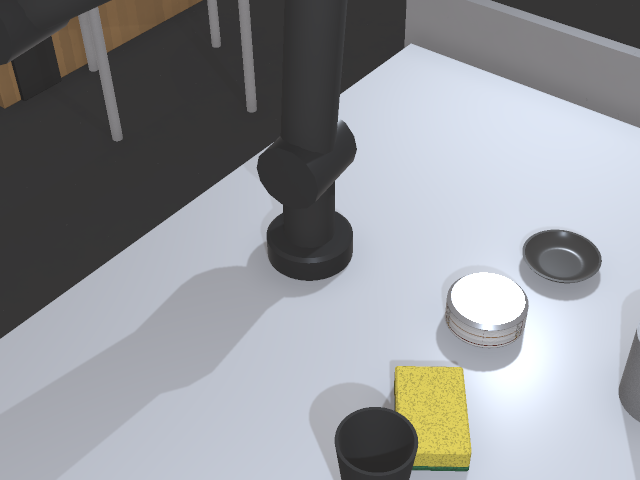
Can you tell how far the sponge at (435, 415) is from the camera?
87.4 cm.
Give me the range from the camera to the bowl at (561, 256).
107.0 cm.
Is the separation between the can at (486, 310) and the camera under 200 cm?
Yes.
